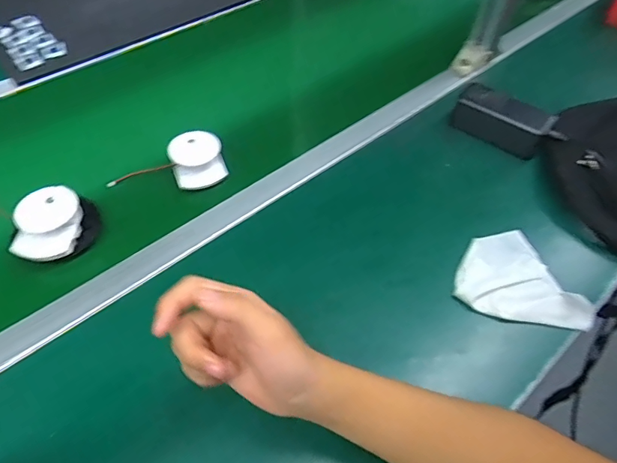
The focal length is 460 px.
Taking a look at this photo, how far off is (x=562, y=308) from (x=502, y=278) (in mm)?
66

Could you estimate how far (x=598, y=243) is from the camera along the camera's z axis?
58.4cm

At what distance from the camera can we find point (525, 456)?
35.8 centimetres

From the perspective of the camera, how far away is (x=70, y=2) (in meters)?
0.941

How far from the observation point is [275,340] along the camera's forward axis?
319mm

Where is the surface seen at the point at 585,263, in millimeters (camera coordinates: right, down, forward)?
(335, 39, 572)

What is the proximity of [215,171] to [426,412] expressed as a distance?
38.5cm

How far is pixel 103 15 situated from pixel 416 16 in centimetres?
66.3

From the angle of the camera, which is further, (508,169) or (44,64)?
(44,64)

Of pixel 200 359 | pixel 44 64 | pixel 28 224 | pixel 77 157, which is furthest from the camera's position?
pixel 77 157

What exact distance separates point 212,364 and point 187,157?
34.2 centimetres

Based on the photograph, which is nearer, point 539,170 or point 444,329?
point 444,329

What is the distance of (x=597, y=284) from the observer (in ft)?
1.811

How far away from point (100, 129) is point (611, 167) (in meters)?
0.864

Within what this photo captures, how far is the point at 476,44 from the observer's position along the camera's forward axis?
2.519 ft

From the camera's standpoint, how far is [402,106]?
2.668 feet

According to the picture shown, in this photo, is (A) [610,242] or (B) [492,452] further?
(A) [610,242]

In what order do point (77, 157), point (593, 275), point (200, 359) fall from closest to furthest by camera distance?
point (200, 359), point (593, 275), point (77, 157)

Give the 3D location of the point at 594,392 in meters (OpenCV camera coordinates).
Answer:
(0.898, 0.505, 1.497)

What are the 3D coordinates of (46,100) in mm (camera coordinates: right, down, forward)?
(-479, -240, 819)

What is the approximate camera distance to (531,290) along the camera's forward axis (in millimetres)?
527

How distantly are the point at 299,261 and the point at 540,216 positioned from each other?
32.4cm

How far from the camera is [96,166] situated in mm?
904
